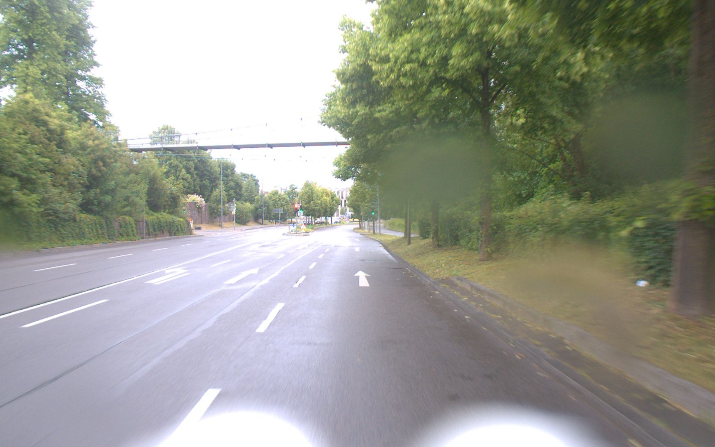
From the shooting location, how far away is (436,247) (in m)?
26.3

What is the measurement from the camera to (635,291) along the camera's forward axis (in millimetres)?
8831

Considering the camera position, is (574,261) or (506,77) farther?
(506,77)

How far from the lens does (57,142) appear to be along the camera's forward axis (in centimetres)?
3025

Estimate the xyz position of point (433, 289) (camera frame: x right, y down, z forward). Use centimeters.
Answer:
(183, 150, 1490)

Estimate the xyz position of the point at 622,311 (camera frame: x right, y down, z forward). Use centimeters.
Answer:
(334, 106, 778)

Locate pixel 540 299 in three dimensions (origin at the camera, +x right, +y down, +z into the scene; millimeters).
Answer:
(2915, 1157, 9845)

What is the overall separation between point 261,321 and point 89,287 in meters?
6.67

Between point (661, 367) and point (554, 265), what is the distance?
318 inches

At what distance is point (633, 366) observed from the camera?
5668 millimetres

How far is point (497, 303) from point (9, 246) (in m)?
20.2

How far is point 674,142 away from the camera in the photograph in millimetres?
20685

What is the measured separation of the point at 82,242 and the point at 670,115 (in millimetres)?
26326

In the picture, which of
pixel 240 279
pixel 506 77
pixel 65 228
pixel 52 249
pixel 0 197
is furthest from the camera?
pixel 65 228

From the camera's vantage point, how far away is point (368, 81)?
16.2m

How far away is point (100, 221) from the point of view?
1338 inches

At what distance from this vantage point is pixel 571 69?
1350 centimetres

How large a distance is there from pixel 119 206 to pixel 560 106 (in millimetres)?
27999

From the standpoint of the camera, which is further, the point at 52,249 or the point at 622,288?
the point at 52,249

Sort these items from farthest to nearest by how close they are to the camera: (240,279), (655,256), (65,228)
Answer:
(65,228) → (240,279) → (655,256)

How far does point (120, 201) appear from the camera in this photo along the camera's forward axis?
3525 cm

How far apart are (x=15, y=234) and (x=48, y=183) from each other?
130 inches

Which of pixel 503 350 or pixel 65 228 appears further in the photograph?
pixel 65 228
